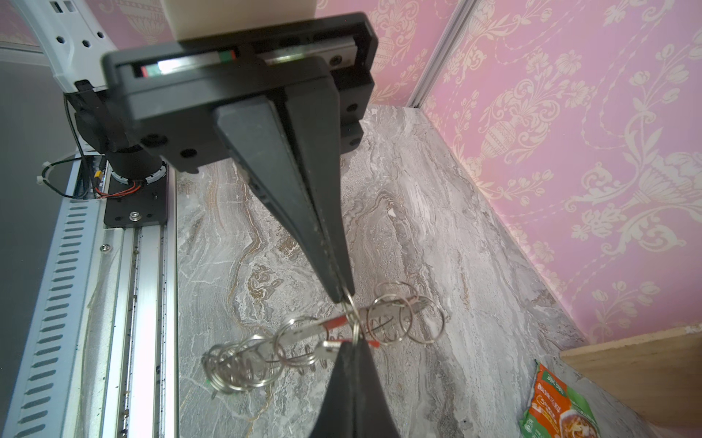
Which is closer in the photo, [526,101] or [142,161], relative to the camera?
[142,161]

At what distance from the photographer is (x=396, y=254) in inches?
18.88

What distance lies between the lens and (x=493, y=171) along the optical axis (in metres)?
0.689

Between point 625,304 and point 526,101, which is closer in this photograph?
point 625,304

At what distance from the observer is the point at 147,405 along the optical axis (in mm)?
262

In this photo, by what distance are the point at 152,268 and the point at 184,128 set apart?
33.6cm

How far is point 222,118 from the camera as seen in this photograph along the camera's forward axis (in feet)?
0.273

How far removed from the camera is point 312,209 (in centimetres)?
9.5

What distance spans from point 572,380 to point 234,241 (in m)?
0.641

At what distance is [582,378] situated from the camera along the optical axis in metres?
0.461

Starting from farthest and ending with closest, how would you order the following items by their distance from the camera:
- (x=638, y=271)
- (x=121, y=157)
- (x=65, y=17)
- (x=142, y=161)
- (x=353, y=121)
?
(x=638, y=271) > (x=142, y=161) > (x=121, y=157) > (x=65, y=17) > (x=353, y=121)

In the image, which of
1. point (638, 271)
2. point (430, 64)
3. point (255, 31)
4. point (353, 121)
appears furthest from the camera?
point (430, 64)

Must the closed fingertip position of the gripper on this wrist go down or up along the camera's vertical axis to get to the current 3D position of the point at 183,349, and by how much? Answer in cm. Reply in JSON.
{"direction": "down", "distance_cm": 10.3}

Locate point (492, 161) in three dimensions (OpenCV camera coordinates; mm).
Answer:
(389, -135, 689)

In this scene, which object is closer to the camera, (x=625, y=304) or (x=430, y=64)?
(x=625, y=304)

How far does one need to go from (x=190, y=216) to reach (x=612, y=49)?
2.649 feet

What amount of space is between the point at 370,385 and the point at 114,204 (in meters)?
0.452

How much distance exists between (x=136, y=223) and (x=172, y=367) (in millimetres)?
194

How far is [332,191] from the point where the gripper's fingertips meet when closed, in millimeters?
59

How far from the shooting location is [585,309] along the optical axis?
535 millimetres

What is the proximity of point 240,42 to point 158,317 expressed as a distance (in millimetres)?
344

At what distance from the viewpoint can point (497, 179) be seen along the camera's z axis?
68.0cm

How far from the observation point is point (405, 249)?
493mm

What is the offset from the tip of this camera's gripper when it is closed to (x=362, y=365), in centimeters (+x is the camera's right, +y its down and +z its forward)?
(0.4, -0.5, -1.6)

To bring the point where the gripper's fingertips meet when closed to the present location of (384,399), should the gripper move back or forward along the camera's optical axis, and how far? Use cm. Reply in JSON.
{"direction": "back", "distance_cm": 2.8}

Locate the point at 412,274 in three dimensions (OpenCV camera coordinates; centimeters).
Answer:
(11.2, 10.9, 46.5)

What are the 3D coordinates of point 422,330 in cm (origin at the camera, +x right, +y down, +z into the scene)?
(11.4, 18.3, 40.8)
